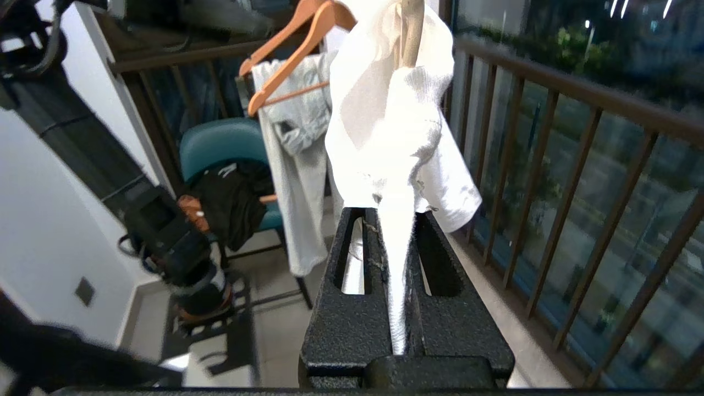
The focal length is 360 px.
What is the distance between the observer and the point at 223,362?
1.820 ft

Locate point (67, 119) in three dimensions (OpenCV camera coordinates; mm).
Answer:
(-366, -99, 456)

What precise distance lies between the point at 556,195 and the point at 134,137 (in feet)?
5.13

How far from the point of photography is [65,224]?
4.634 ft

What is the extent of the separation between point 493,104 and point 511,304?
2.346ft

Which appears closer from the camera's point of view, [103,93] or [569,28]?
[569,28]

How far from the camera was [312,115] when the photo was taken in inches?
40.02

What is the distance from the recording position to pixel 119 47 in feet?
4.52

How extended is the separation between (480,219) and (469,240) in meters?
0.12

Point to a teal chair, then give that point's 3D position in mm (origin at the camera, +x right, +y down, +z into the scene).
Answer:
[219,142], at (-570, -232, 1525)

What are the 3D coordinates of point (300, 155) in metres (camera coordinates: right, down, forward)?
(-0.164, -0.129, 1.113)

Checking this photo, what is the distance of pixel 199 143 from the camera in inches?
59.67

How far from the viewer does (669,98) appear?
642mm

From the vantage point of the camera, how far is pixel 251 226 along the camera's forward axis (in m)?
1.36

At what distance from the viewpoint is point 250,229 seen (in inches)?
53.49

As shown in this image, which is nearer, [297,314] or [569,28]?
[569,28]

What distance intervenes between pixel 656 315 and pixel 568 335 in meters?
0.34
